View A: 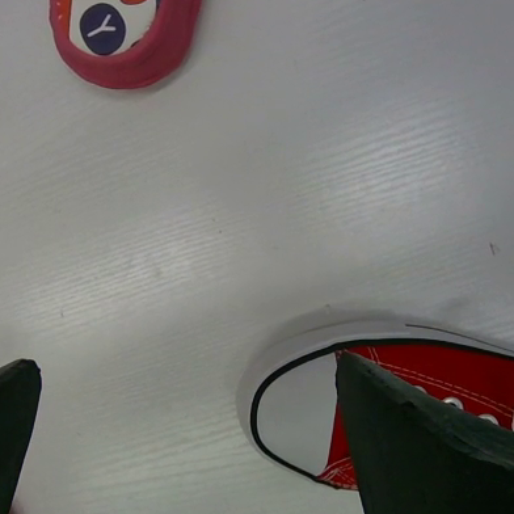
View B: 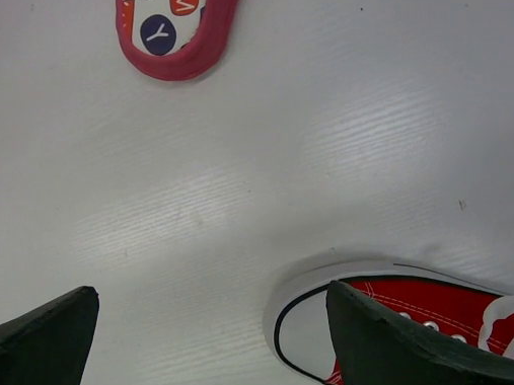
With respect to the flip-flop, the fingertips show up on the right side of the frame.
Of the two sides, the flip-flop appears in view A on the left.
